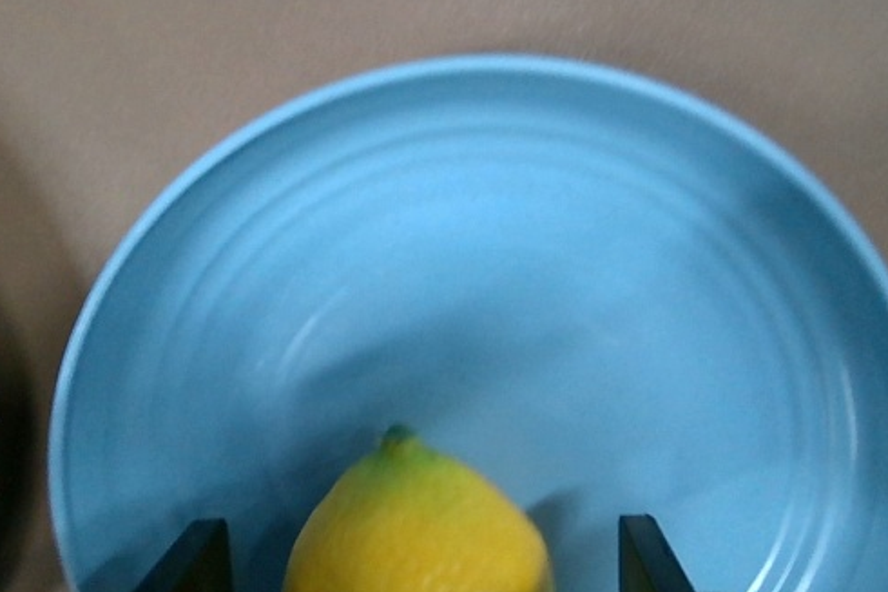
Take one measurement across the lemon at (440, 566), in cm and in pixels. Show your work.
True size ≈ 5.2 cm
Edges: (289, 566), (548, 566)
Size in pixels = 548 - 289 = 259 px
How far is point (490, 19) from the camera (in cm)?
15.6
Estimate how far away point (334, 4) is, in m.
0.156
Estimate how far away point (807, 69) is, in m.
0.158
